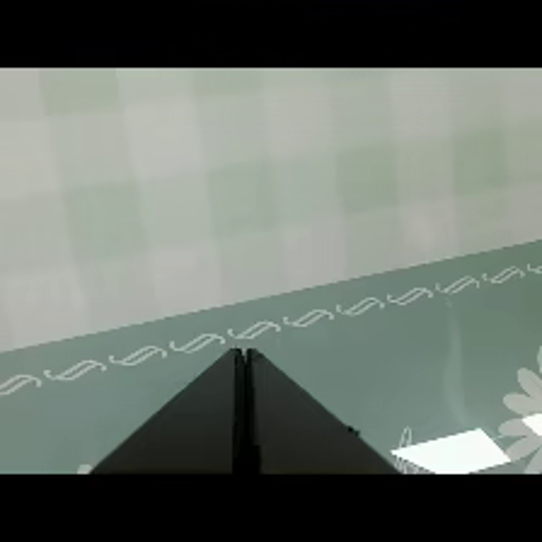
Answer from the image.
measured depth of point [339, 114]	34cm.
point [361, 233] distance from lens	36cm.
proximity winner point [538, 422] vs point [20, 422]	Point [20, 422].
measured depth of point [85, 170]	31cm.
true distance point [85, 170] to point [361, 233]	17cm.
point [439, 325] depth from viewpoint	39cm.
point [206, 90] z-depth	32cm.
